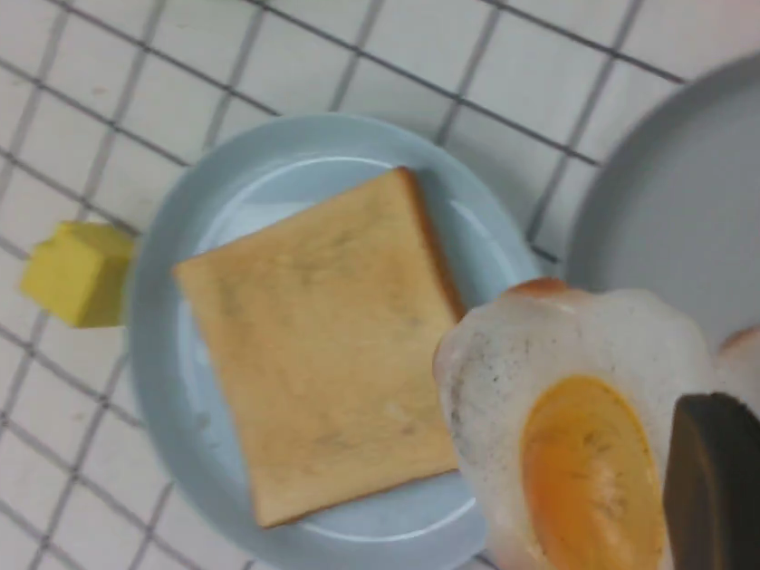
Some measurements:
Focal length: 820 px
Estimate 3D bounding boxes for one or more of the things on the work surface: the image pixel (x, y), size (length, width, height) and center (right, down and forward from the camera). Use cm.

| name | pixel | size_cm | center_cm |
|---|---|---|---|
| yellow block | [77, 275] | [3.9, 3.8, 3.6] | [-12.3, -0.7, 37.0] |

